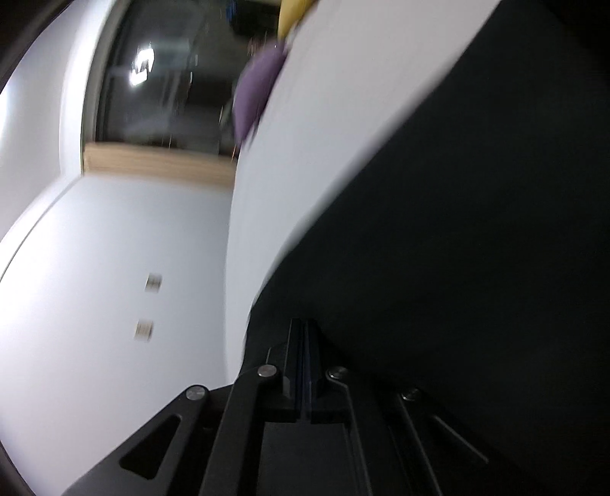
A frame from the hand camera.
Question: Check whether the spot at pixel 274,406 lies at a greater depth than the spot at pixel 181,227.
Answer: nope

Question: Check whether the spot at pixel 318,379 lies at a greater depth than the spot at pixel 209,316.
Answer: nope

Question: Check whether the spot at pixel 221,119 lies at a greater depth than the spot at pixel 252,132.
Answer: yep

Question: distance from camera to the spot at pixel 328,96? I need it in meters.
Answer: 0.171 m

Question: Distance between the spot at pixel 209,316 and the spot at pixel 328,96 please
I need it in meters.
Answer: 1.472 m

Question: Say how far the spot at pixel 318,379 is from the spot at pixel 274,406. I need it in meters.
Answer: 0.019 m

Question: What is the true 3D distance from the spot at pixel 252,132 to the spot at pixel 181,227? I need it in meters.
Answer: 1.399 m

